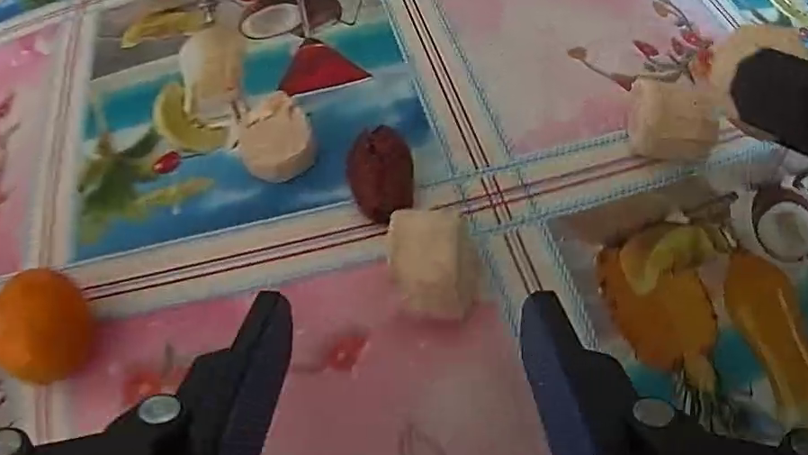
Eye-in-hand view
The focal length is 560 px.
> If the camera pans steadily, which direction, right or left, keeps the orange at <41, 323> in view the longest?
left
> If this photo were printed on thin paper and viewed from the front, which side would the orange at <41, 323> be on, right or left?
left
